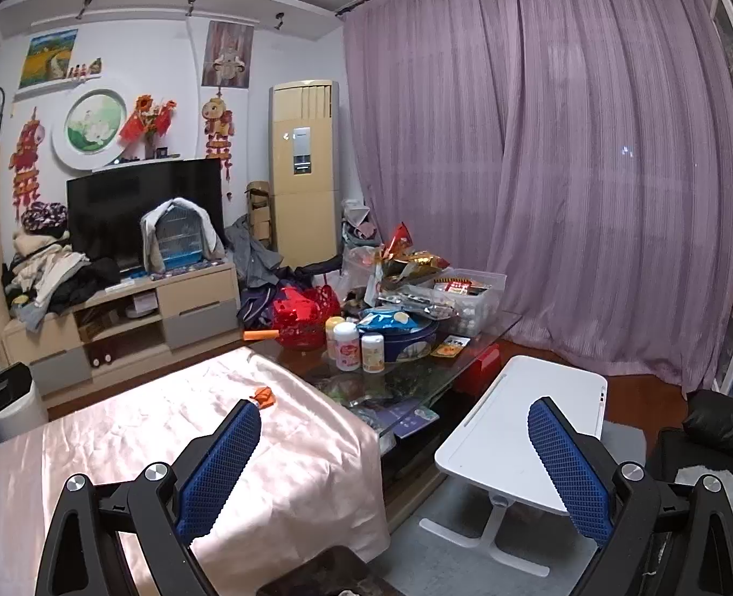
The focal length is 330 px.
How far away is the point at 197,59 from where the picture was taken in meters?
1.75

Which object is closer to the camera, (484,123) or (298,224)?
(484,123)

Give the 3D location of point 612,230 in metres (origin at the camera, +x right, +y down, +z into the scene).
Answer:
(1.183, -0.346, 1.265)

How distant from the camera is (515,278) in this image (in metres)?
1.71

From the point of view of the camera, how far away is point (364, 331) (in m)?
0.77

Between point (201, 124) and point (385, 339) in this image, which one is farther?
point (201, 124)

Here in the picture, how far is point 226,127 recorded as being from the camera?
209.8 cm

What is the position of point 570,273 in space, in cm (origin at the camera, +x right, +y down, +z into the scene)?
(103.7, -13.3, 146.7)

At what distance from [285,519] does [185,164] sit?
220.2 centimetres

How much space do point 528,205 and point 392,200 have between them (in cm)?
98.7

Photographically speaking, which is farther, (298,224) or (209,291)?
(298,224)

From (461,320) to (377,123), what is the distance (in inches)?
72.21

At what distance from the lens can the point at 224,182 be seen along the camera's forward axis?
2.19 metres

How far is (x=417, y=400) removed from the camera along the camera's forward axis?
0.65 meters

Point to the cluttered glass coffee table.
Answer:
(434, 371)

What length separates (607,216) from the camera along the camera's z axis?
1272 millimetres

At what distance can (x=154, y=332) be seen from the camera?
1727 mm

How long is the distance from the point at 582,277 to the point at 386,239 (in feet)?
4.53
